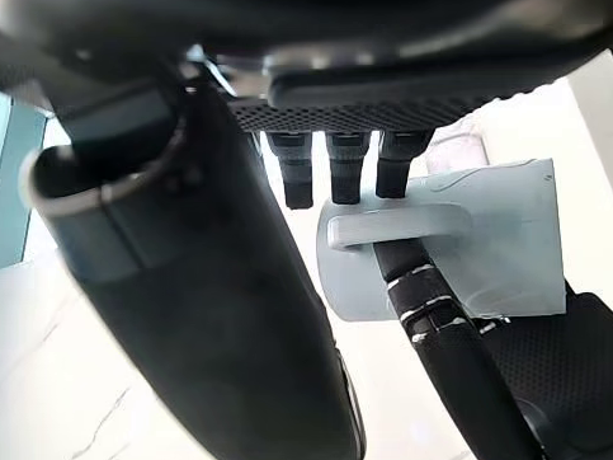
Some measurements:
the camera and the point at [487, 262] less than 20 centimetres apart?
Yes.

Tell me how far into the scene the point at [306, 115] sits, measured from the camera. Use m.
Roughly 0.072 metres.

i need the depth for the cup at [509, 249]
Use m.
Roughly 0.152 metres.

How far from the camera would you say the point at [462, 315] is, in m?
Roughly 0.143 metres.

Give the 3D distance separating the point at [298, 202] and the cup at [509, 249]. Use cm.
Roughly 9.1 centimetres.

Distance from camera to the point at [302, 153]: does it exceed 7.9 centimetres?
Yes.

